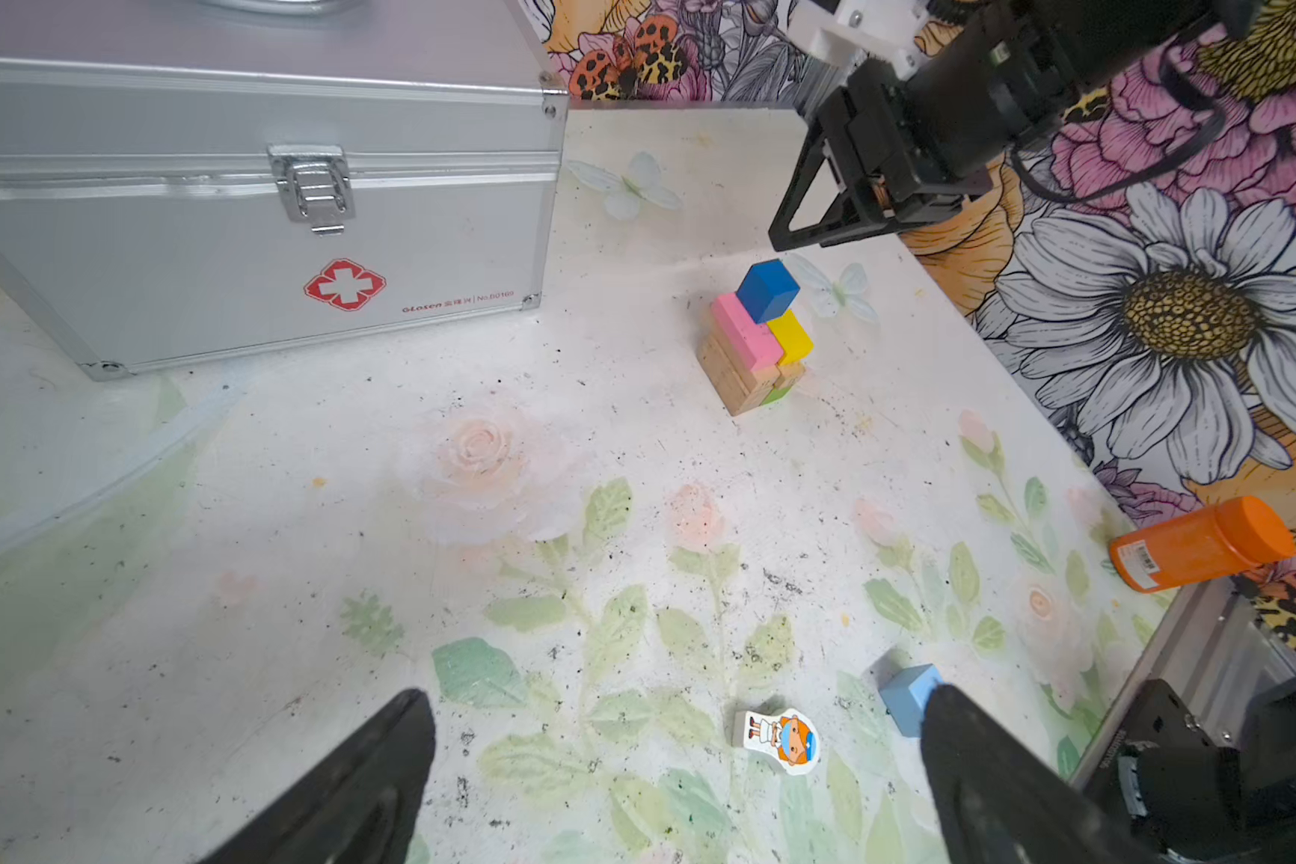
Q1. Quick check: width of the dark blue cube at x=767, y=289?
A1. 4.0 cm

Q2. What is the distance between the light blue cube at x=906, y=696 and the silver metal case at x=253, y=195, measured point to point?
A2. 44.3 cm

Q3. which is deeper the dark blue cube at x=767, y=289 or the silver metal case
A3. the dark blue cube

